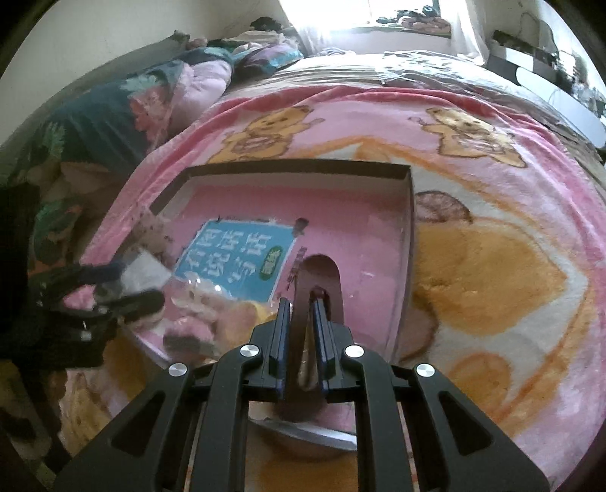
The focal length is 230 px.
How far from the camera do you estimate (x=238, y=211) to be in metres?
0.26

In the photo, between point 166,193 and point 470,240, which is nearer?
point 470,240

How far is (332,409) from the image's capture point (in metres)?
0.12

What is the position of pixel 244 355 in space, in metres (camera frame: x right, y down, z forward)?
(-0.020, 0.038, 0.074)

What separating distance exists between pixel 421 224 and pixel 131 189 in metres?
0.52

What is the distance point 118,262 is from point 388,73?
0.85 meters

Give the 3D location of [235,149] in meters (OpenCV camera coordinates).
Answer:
(-0.118, -0.179, 0.379)

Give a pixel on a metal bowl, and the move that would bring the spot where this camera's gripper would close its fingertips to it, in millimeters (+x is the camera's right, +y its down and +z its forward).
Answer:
(303, 435), offset (0, 59, -38)

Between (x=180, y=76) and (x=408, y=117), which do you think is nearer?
(x=408, y=117)

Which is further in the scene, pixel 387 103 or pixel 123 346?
pixel 387 103

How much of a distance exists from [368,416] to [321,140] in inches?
13.72

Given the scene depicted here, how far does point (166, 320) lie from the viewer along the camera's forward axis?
18.9 cm

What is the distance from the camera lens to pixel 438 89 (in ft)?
1.32

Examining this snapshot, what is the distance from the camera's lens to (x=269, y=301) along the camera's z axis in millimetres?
180

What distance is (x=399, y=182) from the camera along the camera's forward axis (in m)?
0.21

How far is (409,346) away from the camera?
13.9 cm

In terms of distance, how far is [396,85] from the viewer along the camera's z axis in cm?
43.4

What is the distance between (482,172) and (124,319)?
38.7 centimetres
